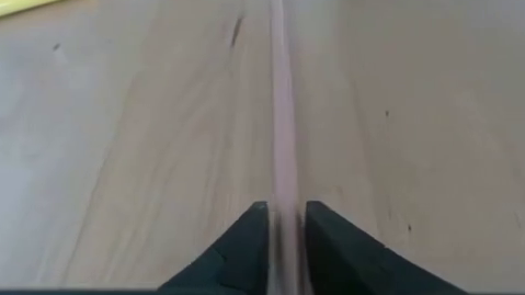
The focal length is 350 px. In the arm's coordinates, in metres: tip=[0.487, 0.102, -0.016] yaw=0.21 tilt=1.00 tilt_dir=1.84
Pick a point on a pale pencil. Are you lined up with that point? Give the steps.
Pale pencil: pixel (282, 174)
Going straight down, the gripper lands at: (289, 222)
Gap right in the image: about -0.001 m
Gap up in the image: about 0.009 m
Image right, in the arm's axes = (cos(yaw), sin(yaw)) = (cos(0.21), sin(0.21)) = (0.978, 0.208)
Image up, in the arm's axes = (-sin(yaw), cos(yaw)) = (-0.208, 0.978)
Move = gap right * image right + gap up * image up = -0.001 * (0.978, 0.208) + 0.009 * (-0.208, 0.978) = (-0.003, 0.009) m
Goal = tip + move = (0.487, 0.102) + (-0.003, 0.009) = (0.484, 0.111) m
Distance to move = sqrt((-0.003)^2 + 0.009^2) = 0.009 m
Lined up (within 0.02 m)? 0.009 < 0.02, so yes
